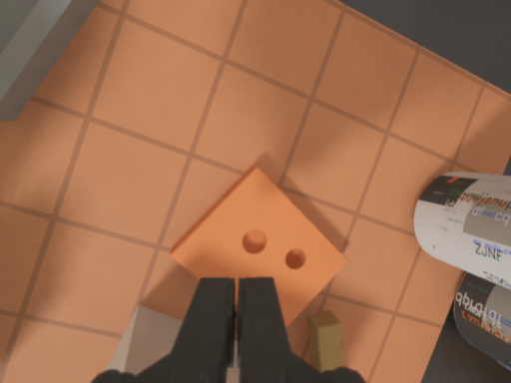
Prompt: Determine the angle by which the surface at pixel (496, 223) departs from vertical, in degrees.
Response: 0°

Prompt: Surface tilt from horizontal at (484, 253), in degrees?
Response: 90°

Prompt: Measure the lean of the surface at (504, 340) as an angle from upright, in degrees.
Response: 0°

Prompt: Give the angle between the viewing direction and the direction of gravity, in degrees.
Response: 15°

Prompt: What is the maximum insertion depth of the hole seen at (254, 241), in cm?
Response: 0.6 cm

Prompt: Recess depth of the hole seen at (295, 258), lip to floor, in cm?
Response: 0.9 cm

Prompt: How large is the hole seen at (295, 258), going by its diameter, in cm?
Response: 1.1 cm

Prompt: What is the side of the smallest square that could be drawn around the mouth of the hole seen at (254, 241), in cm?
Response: 1.3 cm

